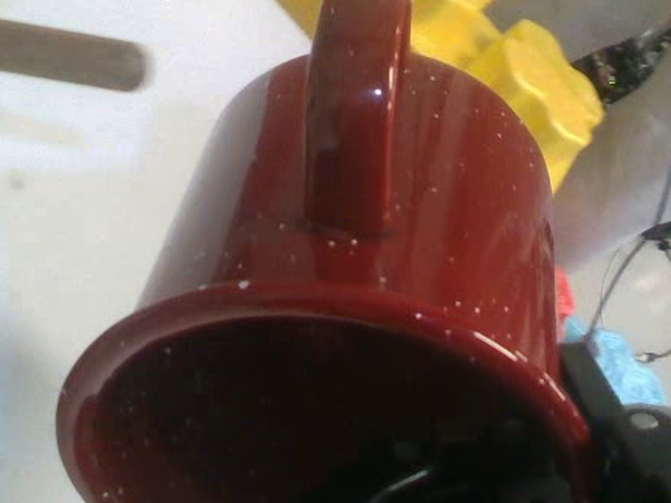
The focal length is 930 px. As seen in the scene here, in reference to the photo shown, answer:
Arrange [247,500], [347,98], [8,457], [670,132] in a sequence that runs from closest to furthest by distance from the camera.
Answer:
1. [347,98]
2. [247,500]
3. [8,457]
4. [670,132]

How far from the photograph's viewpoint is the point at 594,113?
83.5 centimetres

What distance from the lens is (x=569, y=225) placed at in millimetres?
1018

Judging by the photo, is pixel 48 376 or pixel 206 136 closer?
pixel 48 376

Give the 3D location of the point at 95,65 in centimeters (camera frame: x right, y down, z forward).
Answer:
(-4.3, -3.3, 17.0)

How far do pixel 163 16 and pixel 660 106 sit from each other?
0.591 m

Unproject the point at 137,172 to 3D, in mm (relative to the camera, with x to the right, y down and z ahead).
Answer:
(-82, -33, 394)

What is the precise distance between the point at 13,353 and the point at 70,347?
0.067 feet

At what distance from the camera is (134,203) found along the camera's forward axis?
0.384 m

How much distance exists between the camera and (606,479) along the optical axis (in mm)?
139

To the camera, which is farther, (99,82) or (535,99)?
(535,99)

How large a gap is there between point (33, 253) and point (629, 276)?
1.655 meters

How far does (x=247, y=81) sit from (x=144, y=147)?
0.277ft

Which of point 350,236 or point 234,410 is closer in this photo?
point 350,236

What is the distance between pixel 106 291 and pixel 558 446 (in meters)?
0.248

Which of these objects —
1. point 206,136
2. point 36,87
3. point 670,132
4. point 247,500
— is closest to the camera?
point 247,500

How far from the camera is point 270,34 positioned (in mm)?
498

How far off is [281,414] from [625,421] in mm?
84

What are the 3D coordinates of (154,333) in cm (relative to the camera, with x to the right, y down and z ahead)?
(-2.6, 1.2, 13.7)

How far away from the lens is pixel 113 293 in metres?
0.357

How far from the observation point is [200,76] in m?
0.448

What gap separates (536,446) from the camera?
0.136 metres

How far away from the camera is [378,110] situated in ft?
0.422
